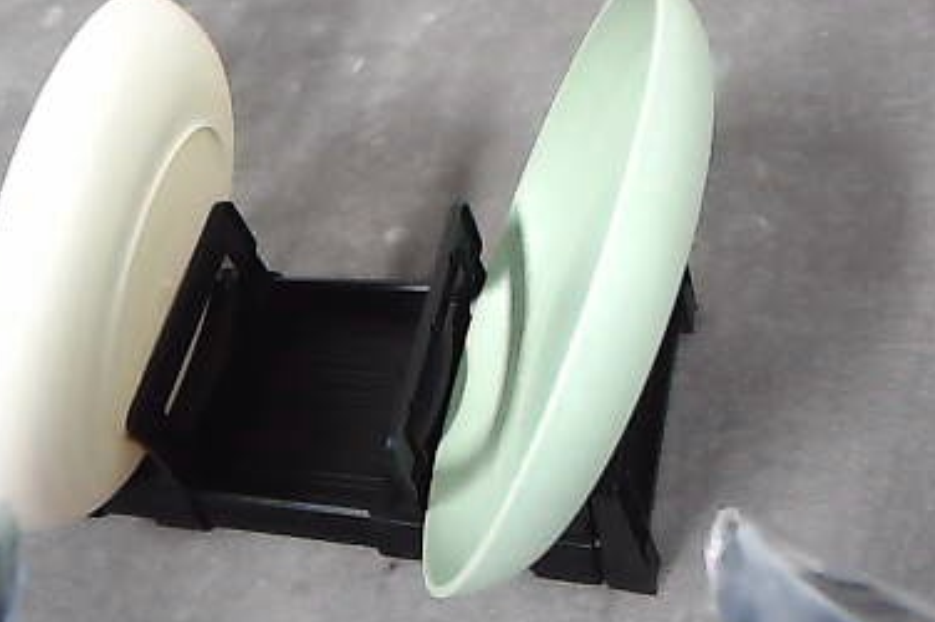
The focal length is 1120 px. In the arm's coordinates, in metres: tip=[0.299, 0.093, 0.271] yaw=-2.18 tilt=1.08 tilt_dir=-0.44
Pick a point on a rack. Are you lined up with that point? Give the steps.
Rack: pixel (299, 404)
Where the gripper would land if lowered vertically: below the image
Gap right in the image ~ -0.104 m
Gap up in the image ~ 0.207 m
Image right, in the arm's axes = (cos(yaw), sin(yaw)) = (cos(-2.18), sin(-2.18)) = (-0.572, -0.820)
Image up, in the arm's axes = (-sin(yaw), cos(yaw)) = (0.820, -0.572)
Move = gap right * image right + gap up * image up = -0.104 * (-0.572, -0.820) + 0.207 * (0.820, -0.572) = (0.229, -0.033) m
Goal = tip + move = (0.299, 0.093) + (0.229, -0.033) = (0.528, 0.060) m
Length of the move = sqrt(0.229**2 + (-0.033)**2) = 0.231 m
Lined up (within 0.02 m)? 0.231 >= 0.02, so no
